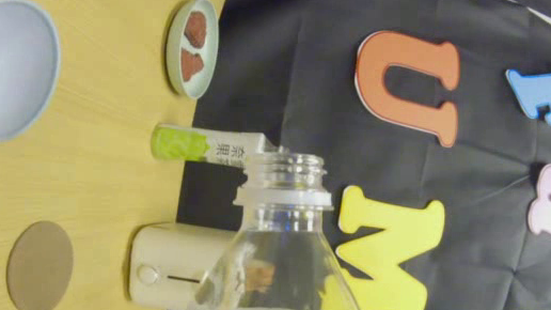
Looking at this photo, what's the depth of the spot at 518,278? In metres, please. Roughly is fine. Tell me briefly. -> From the viewpoint of this photo, the spot at 518,278 is 0.76 metres away.
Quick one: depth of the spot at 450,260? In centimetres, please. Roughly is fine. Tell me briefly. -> The spot at 450,260 sits 77 centimetres from the camera.
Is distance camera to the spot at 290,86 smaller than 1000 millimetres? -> yes
